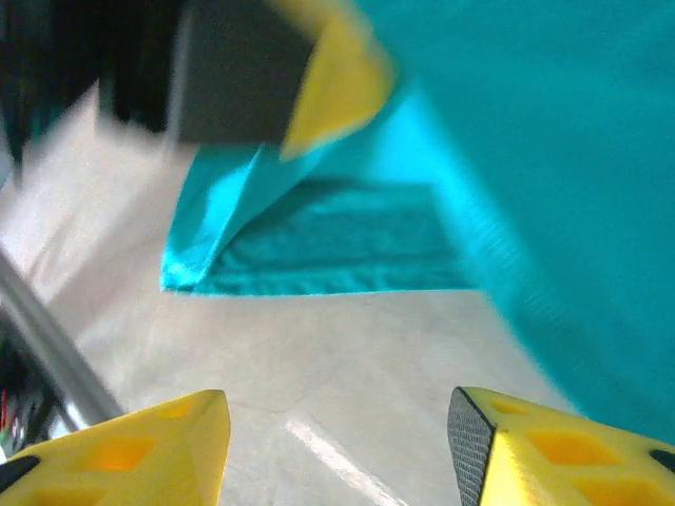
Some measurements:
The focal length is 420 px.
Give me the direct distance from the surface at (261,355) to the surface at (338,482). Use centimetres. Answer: 8.8 cm
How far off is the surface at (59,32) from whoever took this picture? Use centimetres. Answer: 8.0 cm
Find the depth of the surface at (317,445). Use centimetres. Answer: 22.8 cm
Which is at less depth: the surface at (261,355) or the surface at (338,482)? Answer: the surface at (338,482)
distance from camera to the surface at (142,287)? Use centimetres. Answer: 35.0 cm
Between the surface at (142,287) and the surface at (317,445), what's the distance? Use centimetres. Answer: 21.0 cm
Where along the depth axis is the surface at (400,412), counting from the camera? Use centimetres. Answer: 21.1 cm
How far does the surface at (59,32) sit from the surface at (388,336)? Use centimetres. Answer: 18.9 cm
